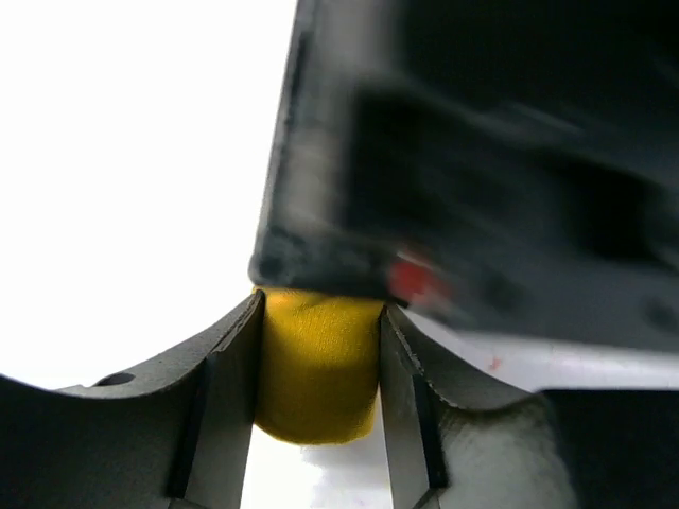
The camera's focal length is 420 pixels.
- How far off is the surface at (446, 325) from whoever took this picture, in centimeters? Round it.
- It's about 15 cm away.
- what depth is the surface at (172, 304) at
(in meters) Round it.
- Maybe 0.17 m.
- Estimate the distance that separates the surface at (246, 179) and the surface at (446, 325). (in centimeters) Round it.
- Best guess: 10 cm.
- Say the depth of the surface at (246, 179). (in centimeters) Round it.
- I'd estimate 17 cm.
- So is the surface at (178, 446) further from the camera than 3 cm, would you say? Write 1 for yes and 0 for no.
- 1
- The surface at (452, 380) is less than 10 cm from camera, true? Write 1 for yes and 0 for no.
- 1
